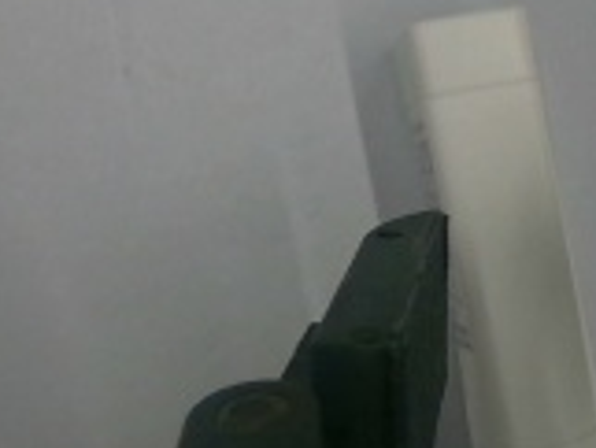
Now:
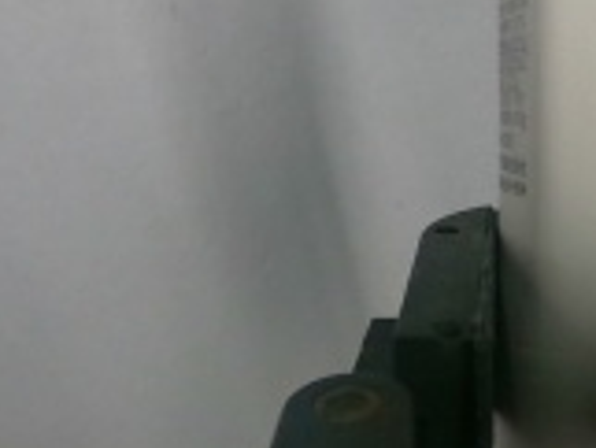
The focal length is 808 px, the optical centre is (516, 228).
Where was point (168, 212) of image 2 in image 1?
[112, 282]
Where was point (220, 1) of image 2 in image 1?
[184, 57]
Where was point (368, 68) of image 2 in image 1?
[346, 134]
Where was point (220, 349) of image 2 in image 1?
[160, 434]
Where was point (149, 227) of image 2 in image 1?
[91, 297]
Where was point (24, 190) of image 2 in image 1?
out of view
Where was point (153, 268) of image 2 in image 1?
[92, 342]
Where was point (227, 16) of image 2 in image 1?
[191, 73]
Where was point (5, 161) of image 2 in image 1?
out of view
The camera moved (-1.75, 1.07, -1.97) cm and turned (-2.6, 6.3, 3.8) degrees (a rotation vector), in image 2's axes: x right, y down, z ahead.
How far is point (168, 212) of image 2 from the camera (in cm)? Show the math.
In image 1: (112, 282)
Lens distortion: small
With the camera's turn undone = (112, 282) rotated by (2.6, -6.3, -3.8) degrees = (-1, 279)
Parallax in x = -1 - 168 = -169 px
Pixels from centre = -1 - 516 = -517 px
Depth = (focal length × move right - pixels from centre × move ahead) / parallax = (808 × (-1.75) - (-517) × (-1.97)) / (-169) = (-1414 - 1018.49) / (-169) = -2432.49 / (-169) = 14.4 cm
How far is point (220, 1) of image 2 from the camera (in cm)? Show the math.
In image 1: (184, 57)
Lens distortion: small
With the camera's turn undone = (184, 57) rotated by (2.6, -6.3, -3.8) degrees = (58, 35)
Parallax in x = 58 - 220 = -162 px
Pixels from centre = 58 - 516 = -458 px
Depth = (focal length × move right - pixels from centre × move ahead) / parallax = (808 × (-1.75) - (-458) × (-1.97)) / (-162) = (-1414 - 902.26) / (-162) = -2316.26 / (-162) = 14.3 cm
